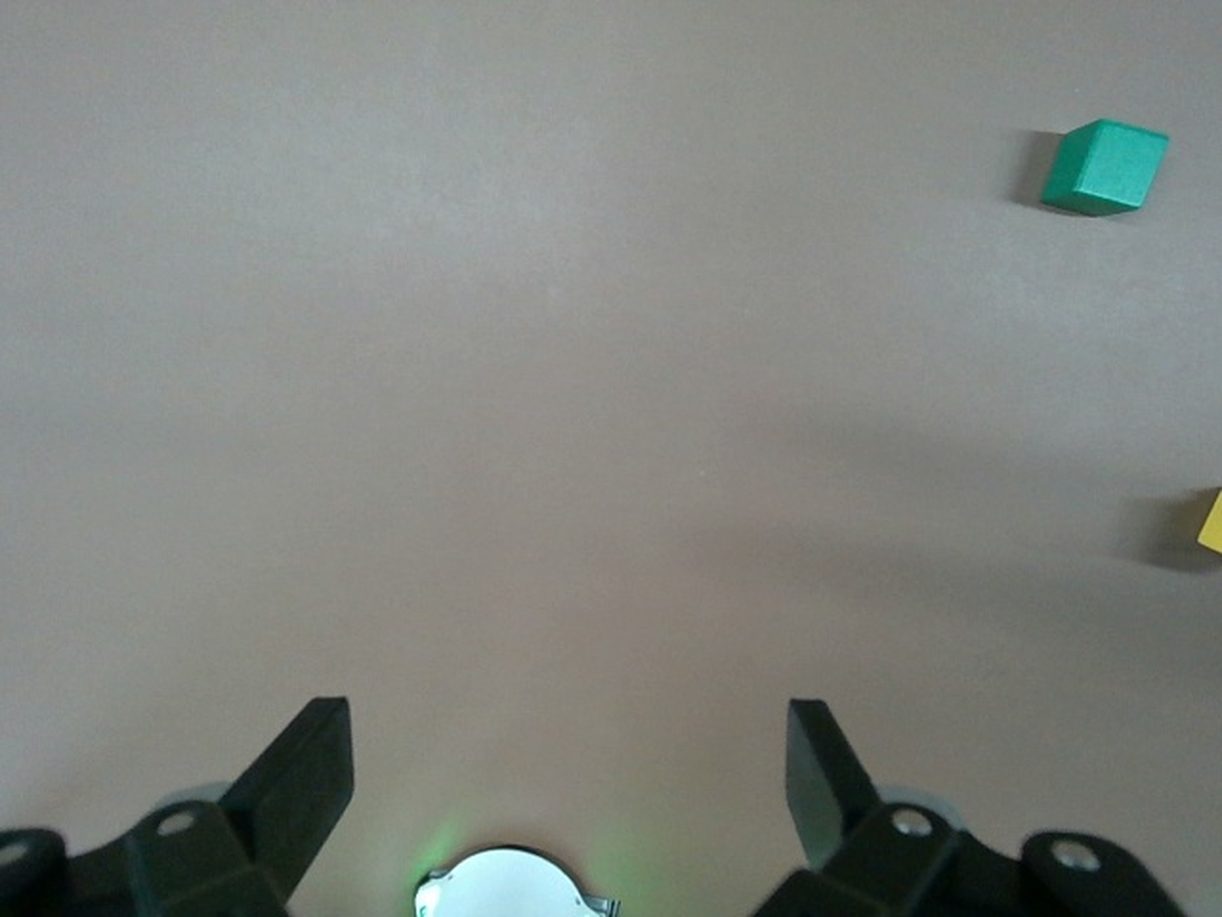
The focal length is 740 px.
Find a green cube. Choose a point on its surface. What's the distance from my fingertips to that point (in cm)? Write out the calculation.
Where the fingertips would meet: at (570, 746), depth ≈ 16.4 cm
Green cube: at (1104, 167), depth ≈ 50.4 cm
Ahead = object depth − fingertip depth = 50.4 − 16.4 = 34.0 cm
Right of the fingertips ≈ 34.6 cm
Down from the fingertips ≈ -26.8 cm
Total distance = √(ahead² + right² + down²) = √(34.0² + 34.6² + (-26.8)²) = 55.4 cm
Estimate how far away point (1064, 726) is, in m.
0.648
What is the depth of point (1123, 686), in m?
0.637
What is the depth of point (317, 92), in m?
0.579
